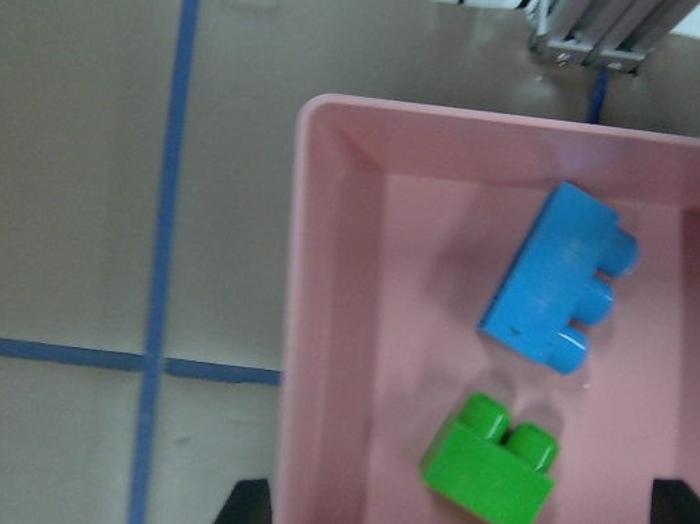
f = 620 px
The approach-axis offset between the TCP and the green brick at (x=483, y=467) is 0.188 meters.
Horizontally, the green brick at (x=483, y=467) is offset from the gripper to the right.
